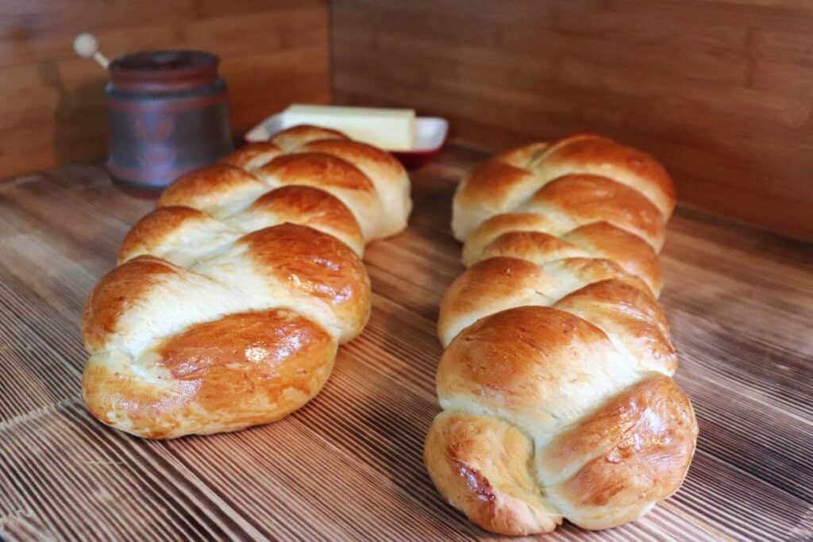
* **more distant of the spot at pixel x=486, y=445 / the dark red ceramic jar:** the dark red ceramic jar
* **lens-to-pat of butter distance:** 85.3 centimeters
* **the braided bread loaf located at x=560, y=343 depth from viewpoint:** 56.5 centimeters
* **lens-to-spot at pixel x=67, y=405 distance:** 61.5 centimeters
